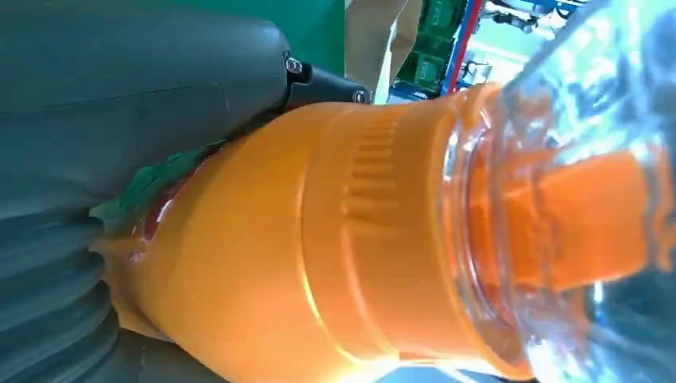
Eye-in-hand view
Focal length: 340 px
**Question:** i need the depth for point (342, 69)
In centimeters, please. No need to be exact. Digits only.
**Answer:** 80

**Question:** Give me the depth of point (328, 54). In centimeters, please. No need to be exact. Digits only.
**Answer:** 71

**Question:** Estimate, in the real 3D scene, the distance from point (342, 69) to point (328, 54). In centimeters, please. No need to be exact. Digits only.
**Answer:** 10

